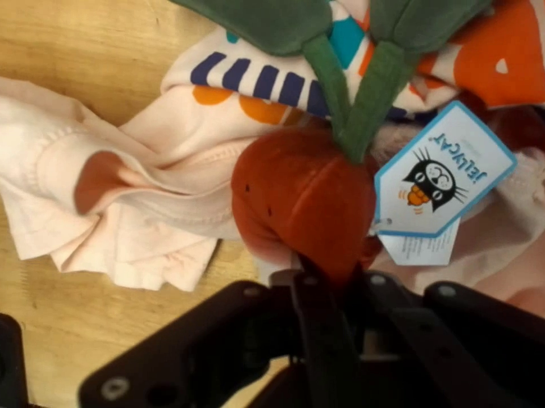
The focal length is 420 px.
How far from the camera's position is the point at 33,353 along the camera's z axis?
0.29 meters

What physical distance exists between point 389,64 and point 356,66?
0.01 meters

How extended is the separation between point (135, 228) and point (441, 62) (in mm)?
171

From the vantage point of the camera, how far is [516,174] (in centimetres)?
16.0

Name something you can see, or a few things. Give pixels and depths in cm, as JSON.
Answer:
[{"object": "shirt", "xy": [16, 142], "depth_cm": 17.9}, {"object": "paper tag", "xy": [447, 169], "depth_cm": 15.8}]

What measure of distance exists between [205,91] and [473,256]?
0.454ft

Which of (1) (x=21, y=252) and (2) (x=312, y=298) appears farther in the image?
(1) (x=21, y=252)

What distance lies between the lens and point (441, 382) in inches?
3.24

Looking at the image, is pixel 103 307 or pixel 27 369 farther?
pixel 27 369

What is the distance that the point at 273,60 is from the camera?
16.9cm

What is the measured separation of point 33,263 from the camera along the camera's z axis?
0.27 metres

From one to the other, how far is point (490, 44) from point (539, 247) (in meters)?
0.09

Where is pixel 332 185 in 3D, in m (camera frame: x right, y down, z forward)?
(0.020, -0.006, 0.144)

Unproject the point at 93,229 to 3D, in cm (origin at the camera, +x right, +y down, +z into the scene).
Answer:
(-10.5, 1.5, 23.7)

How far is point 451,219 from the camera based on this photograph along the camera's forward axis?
0.536 feet

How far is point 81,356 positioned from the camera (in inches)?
11.34

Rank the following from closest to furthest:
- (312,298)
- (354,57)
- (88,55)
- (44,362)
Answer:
(312,298)
(354,57)
(88,55)
(44,362)

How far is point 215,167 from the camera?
7.98 inches
